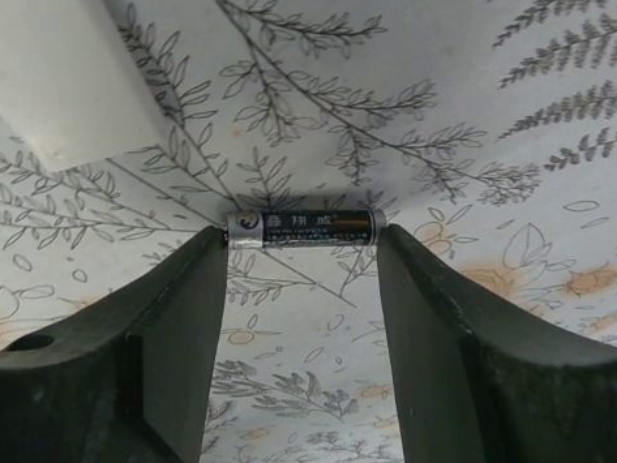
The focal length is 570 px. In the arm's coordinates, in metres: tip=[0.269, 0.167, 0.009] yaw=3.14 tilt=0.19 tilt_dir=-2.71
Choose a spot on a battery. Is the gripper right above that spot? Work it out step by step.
Battery: at (331, 228)
Where the gripper would land: (299, 226)
Error right in the picture ≈ 0.008 m
Error up in the picture ≈ -0.002 m
Picture right, in the arm's axes = (cos(yaw), sin(yaw)) = (cos(3.14), sin(3.14)) = (-1.000, 0.002)
Picture up, in the arm's axes = (-sin(yaw), cos(yaw)) = (-0.002, -1.000)
Move = error right × picture right + error up × picture up = 0.008 × (-1.000, 0.002) + (-0.002) × (-0.002, -1.000) = (-0.008, 0.002) m
New position = tip + move = (0.269, 0.167) + (-0.008, 0.002) = (0.261, 0.169) m
Distance to move = √((-0.008)² + 0.002²) = 0.008 m
Lined up (within 0.02 m)? 0.008 < 0.02, so yes
